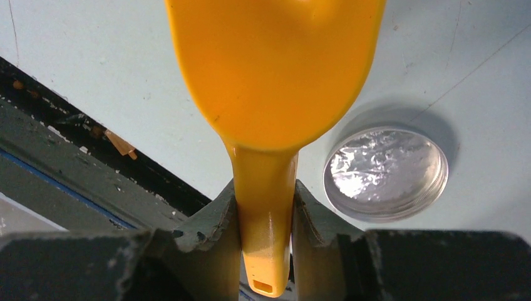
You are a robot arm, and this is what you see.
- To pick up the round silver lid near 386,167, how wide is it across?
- 8.8cm.
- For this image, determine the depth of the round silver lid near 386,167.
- 20.2cm.
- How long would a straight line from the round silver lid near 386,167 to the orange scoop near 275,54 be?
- 15.9cm.
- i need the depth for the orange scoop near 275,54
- 7.4cm.
